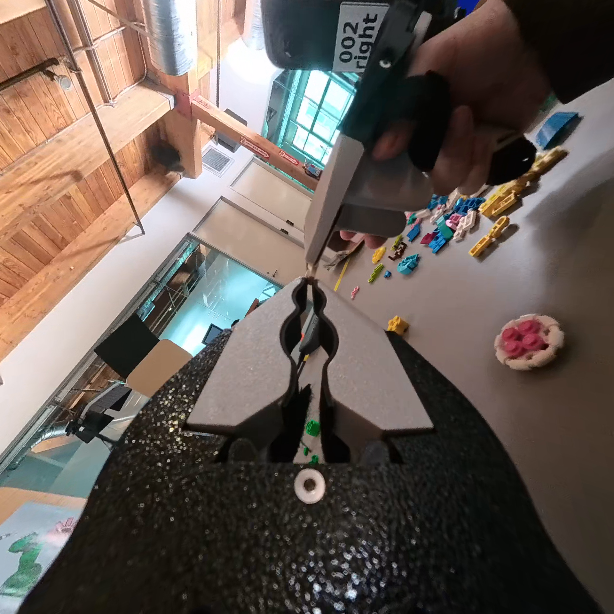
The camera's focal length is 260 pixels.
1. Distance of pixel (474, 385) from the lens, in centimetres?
14.1 centimetres.
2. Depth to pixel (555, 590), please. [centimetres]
4.1 centimetres.
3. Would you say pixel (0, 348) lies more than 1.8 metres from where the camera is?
Yep.
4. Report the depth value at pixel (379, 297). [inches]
12.7 inches.
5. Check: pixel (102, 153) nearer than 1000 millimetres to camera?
Nope.
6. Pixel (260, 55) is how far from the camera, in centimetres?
410.5 centimetres.
